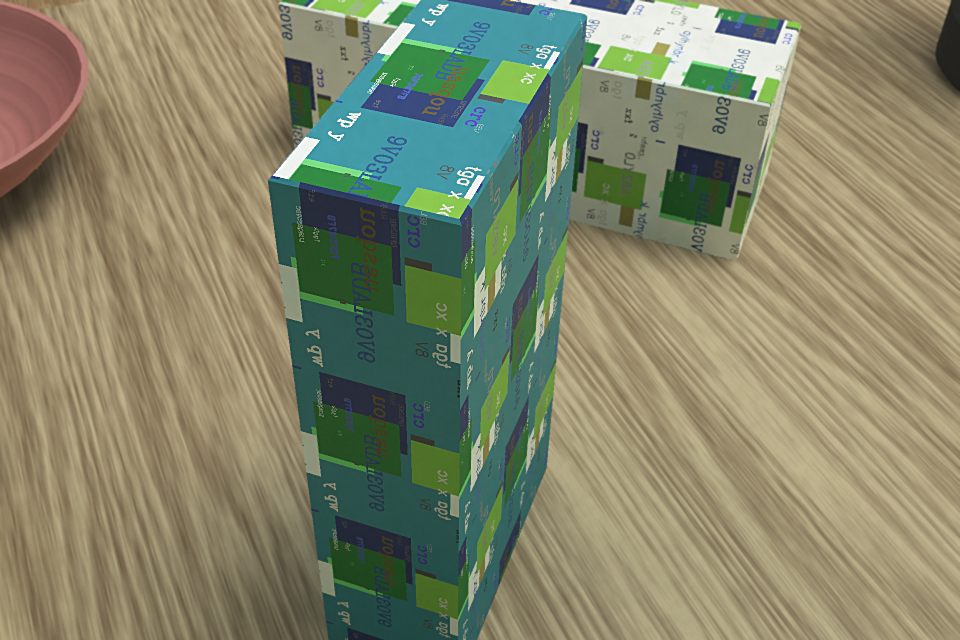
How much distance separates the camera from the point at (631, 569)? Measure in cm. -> Approximately 35.0 cm.
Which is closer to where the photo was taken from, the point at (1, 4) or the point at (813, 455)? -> The point at (813, 455).
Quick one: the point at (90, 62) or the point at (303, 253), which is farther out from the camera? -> The point at (90, 62).
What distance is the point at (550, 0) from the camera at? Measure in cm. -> Approximately 46.8 cm.
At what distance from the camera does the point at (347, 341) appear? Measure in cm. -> Approximately 23.9 cm.
